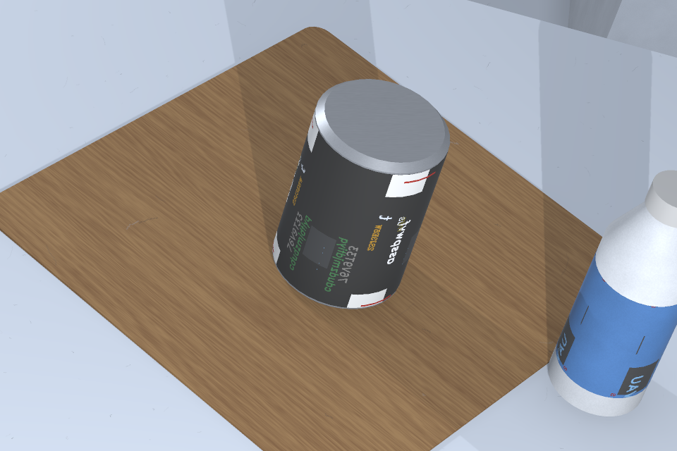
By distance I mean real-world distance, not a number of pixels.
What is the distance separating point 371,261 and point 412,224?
0.097 feet

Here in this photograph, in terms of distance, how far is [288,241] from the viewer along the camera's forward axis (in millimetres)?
1432

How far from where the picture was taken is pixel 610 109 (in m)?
1.634

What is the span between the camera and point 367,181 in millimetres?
1376

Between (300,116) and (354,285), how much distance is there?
6.43 inches

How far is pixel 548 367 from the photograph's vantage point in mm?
1449

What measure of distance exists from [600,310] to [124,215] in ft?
0.885

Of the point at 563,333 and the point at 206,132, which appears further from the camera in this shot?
the point at 206,132

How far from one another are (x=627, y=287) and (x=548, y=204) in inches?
7.36

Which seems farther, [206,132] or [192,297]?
[206,132]

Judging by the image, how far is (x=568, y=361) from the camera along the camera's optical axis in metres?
1.423

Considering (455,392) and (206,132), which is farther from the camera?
(206,132)

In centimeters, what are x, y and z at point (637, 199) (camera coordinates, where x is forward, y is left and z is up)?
(157.7, -17.9, 1.6)

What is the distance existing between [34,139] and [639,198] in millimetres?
365

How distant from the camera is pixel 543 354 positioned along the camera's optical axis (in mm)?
1457

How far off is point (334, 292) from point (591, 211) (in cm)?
20.4

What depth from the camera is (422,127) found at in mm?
1398

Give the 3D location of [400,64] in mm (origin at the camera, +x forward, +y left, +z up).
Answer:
(1616, -38, 99)

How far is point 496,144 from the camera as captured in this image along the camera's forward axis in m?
1.582

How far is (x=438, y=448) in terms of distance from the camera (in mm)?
1387

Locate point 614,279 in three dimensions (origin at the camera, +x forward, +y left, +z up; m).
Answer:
(1.375, -0.144, -0.028)
